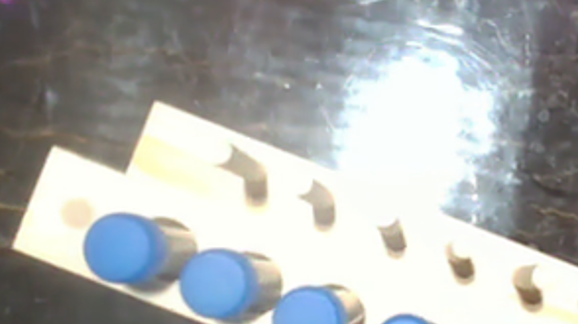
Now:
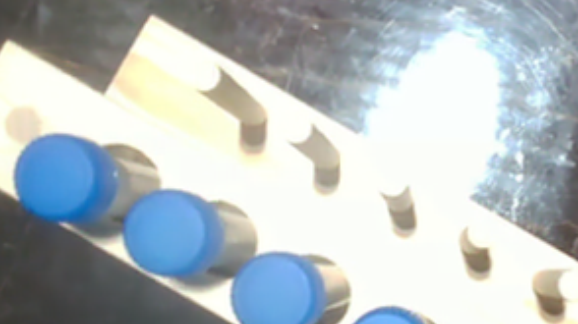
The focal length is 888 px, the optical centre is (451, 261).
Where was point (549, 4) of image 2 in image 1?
[484, 48]
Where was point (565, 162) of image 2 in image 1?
[512, 180]
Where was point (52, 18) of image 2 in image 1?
[59, 101]
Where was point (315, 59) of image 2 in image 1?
[289, 114]
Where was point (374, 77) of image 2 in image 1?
[342, 124]
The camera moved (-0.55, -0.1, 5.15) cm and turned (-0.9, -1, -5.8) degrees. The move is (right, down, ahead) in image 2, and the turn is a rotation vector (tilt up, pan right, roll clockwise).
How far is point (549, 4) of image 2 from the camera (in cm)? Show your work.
Match in image 1: (484, 48)
Lens distortion: small
Corrected for the turn = (484, 48) rotated by (0.9, 1, 5.8) degrees = (522, 38)
Parallax in y = 38 - 4 = 34 px
Pixels from centre = 38 - 261 = -223 px
Depth = (focal length × move down - pixels from centre × move ahead) / parallax = (888 × (-0.1) - (-223) × 5.15) / 34 = (-88.8 - (-1148.45)) / 34 = 1059.65 / 34 = 31.2 cm
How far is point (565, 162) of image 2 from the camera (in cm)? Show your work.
Match in image 1: (512, 180)
Lens distortion: small
Corrected for the turn = (512, 180) rotated by (0.9, 1, 5.8) degrees = (536, 173)
Parallax in x = 536 - 565 = -29 px
Pixels from centre = 536 - 451 = 85 px
Depth = (focal length × move right - pixels from centre × move ahead) / parallax = (888 × (-0.55) - 85 × 5.15) / (-29) = (-488.4 - 437.75) / (-29) = -926.15 / (-29) = 31.9 cm
